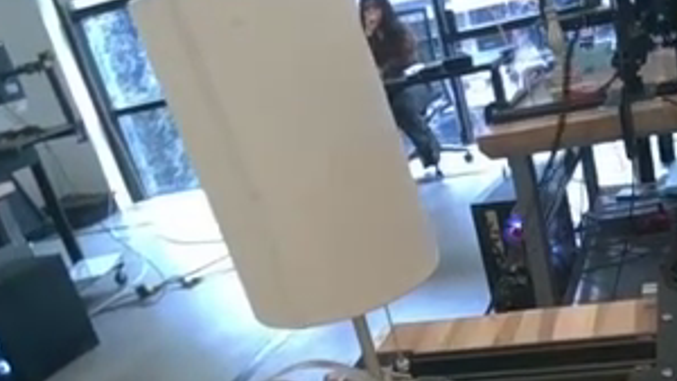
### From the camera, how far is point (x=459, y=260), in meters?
3.19

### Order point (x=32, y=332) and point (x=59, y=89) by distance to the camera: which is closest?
point (x=32, y=332)

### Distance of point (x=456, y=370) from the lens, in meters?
0.72

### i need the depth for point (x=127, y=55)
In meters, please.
5.14

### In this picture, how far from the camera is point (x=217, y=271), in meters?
4.48

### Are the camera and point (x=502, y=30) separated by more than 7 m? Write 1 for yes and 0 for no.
0

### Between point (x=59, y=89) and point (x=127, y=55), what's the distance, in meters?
0.69

